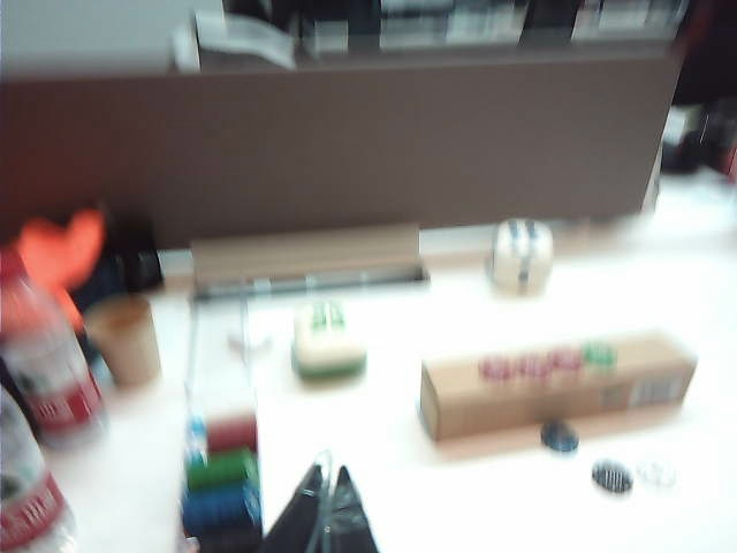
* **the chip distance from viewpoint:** 0.556 m
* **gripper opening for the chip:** 0.039 m
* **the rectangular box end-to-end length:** 0.299 m
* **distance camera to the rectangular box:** 0.541 m
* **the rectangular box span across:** 0.075 m
